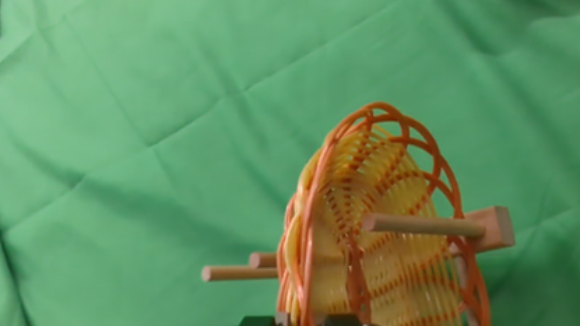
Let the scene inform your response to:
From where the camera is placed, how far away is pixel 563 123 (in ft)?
1.226

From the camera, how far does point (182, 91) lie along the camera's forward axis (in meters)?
0.550

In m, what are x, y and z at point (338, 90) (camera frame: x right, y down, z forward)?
(0.036, -0.054, 0.464)

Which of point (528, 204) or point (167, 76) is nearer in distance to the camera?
point (528, 204)

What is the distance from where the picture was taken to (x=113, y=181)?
579mm

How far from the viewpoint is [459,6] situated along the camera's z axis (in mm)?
419

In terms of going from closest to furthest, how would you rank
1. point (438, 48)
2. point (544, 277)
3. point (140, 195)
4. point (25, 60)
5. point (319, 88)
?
point (544, 277), point (438, 48), point (319, 88), point (140, 195), point (25, 60)

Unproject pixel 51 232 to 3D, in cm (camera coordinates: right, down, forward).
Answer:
(-22.7, 6.6, 61.3)

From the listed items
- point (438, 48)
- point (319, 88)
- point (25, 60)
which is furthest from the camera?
point (25, 60)

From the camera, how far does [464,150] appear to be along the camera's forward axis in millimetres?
405

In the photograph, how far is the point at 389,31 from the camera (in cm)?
44.6

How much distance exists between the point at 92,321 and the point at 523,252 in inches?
14.83

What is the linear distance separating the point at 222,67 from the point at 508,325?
29.8 centimetres

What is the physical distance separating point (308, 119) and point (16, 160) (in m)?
0.346

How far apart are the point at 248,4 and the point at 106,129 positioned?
0.599 ft

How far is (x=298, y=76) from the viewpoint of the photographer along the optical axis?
1.593 feet

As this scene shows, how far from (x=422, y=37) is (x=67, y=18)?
38.7cm

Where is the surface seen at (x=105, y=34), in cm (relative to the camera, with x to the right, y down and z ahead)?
(-17.8, -12.4, 61.4)

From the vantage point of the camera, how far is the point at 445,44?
0.422m

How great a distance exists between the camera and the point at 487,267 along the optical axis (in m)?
0.388

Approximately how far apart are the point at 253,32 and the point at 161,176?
0.147 meters

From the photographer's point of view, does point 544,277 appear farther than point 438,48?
No
